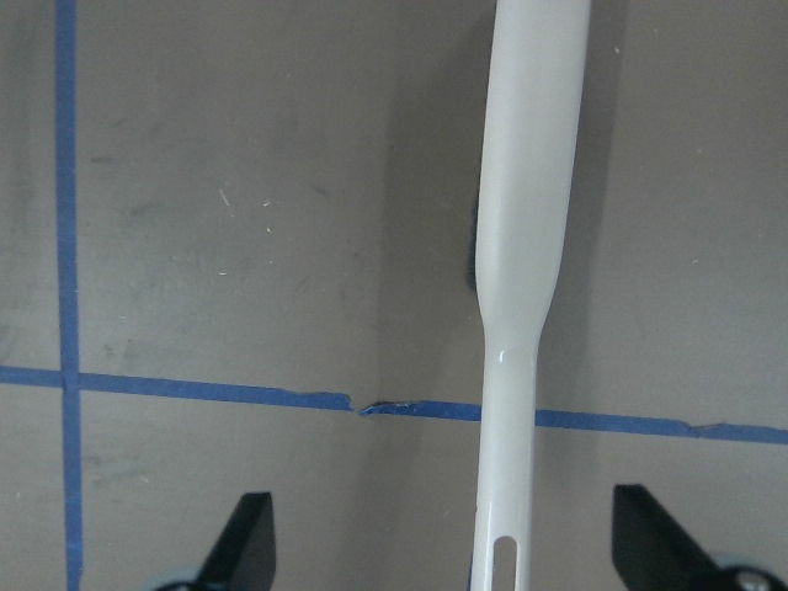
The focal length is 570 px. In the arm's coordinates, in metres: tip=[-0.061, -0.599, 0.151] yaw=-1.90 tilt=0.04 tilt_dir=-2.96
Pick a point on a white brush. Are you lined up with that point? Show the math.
White brush: pixel (539, 36)
Where the gripper would land: (414, 364)
Error right in the image ≈ 0.050 m
Error up in the image ≈ 0.150 m
Image right, in the arm's axes = (cos(yaw), sin(yaw)) = (cos(-1.90), sin(-1.90)) = (-0.323, -0.946)
Image up, in the arm's axes = (-sin(yaw), cos(yaw)) = (0.946, -0.323)
Move = error right * image right + error up * image up = 0.050 * (-0.323, -0.946) + 0.150 * (0.946, -0.323) = (0.126, -0.096) m
Goal = tip + move = (-0.061, -0.599) + (0.126, -0.096) = (0.065, -0.695) m
Length of the move = sqrt(0.126^2 + (-0.096)^2) = 0.158 m
Lined up (within 0.02 m)? 0.158 >= 0.02, so no
